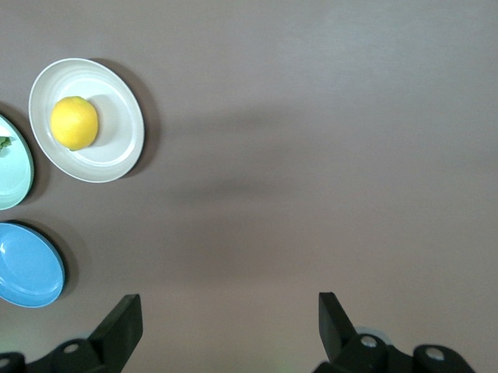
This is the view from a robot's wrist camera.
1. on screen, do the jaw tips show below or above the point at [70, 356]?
above
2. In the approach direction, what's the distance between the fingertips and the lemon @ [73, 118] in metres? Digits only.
0.30
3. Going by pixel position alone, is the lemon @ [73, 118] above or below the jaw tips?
above
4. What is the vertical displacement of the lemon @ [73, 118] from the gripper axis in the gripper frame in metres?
up: 0.13
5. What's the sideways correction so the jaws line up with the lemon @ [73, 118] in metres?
left: 0.25
